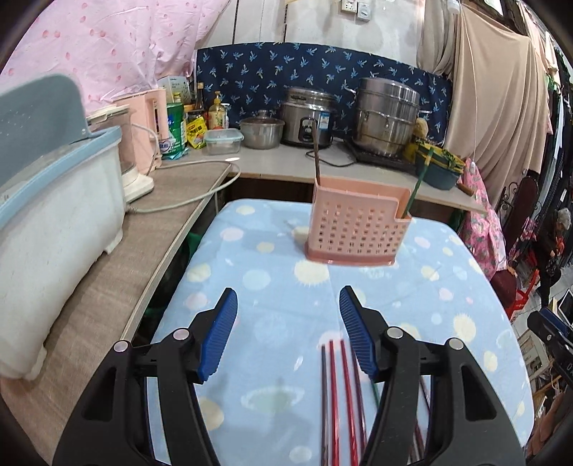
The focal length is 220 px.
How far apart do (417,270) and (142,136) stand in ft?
2.476

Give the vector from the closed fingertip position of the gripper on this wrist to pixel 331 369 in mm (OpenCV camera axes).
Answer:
(57, 142, 110)

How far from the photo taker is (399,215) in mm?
387

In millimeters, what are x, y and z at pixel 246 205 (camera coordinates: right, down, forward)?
(-104, -67, 550)

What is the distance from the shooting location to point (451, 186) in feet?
2.434

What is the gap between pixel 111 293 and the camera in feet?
0.727

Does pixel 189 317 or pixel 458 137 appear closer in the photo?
pixel 189 317

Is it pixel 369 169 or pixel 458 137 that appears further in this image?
pixel 458 137

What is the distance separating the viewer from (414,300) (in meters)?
0.332

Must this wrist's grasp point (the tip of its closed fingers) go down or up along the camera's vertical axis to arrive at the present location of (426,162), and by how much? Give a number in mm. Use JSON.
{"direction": "up", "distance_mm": 164}

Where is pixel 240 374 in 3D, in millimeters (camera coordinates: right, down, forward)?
(-58, 177, 228)

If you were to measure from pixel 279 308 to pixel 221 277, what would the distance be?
0.370 feet

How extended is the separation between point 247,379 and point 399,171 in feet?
2.998

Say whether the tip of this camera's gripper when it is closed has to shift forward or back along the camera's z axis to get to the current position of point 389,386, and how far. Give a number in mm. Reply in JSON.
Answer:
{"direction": "back", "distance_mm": 82}

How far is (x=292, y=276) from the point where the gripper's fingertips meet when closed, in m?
0.243

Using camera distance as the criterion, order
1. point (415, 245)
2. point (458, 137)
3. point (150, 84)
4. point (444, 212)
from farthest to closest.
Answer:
point (458, 137) > point (444, 212) > point (150, 84) > point (415, 245)

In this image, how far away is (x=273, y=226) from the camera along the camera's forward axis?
1.589ft

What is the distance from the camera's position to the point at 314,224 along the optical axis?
0.367 meters

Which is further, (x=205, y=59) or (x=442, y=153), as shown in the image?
(x=205, y=59)

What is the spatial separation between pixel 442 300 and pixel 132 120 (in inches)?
32.33

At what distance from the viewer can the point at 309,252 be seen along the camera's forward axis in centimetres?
40.4

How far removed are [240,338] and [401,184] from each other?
2.367 feet

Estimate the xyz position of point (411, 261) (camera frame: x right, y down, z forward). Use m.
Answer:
(0.267, 0.062, 0.418)

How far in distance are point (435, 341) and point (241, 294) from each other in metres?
0.328

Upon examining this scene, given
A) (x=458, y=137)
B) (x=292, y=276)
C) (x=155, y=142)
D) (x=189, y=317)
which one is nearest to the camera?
(x=189, y=317)

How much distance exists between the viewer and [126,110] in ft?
1.116

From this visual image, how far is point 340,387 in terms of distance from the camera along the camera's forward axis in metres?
0.220
